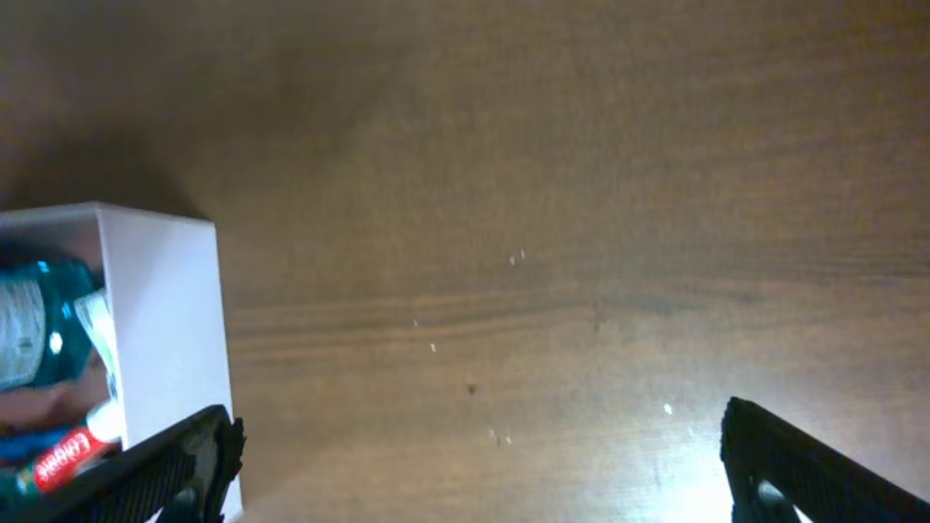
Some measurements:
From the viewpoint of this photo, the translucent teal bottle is 27.6 centimetres away.
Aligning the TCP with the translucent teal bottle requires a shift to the left.
